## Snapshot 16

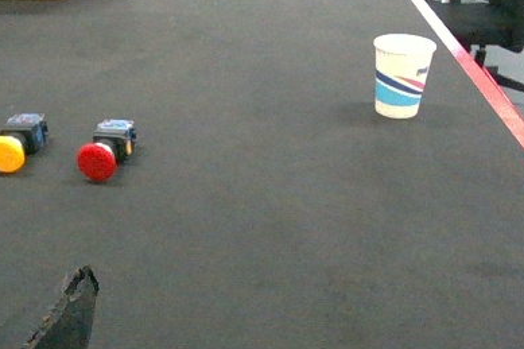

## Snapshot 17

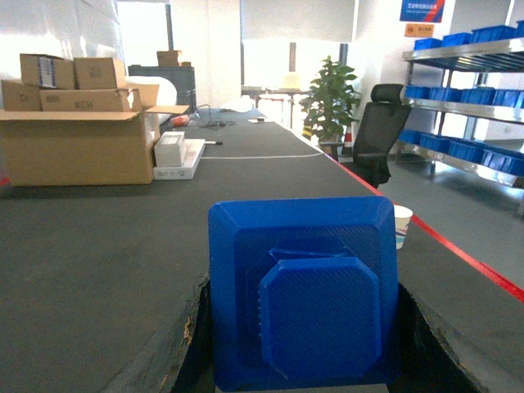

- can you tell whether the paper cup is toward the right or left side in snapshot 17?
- Right
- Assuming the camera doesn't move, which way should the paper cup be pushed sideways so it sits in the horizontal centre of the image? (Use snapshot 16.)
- Left
